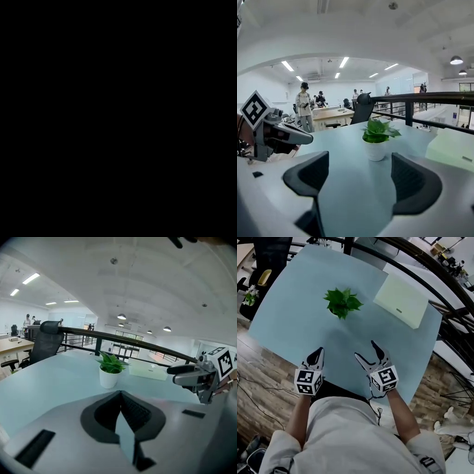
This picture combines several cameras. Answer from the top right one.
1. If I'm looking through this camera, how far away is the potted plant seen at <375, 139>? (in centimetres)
29.7 centimetres
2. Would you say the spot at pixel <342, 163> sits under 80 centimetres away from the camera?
yes
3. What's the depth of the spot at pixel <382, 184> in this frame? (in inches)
8.3 inches
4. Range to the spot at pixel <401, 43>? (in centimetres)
212.5 centimetres
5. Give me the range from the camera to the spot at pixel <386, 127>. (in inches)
12.6 inches
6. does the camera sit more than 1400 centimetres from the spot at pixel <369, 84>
no
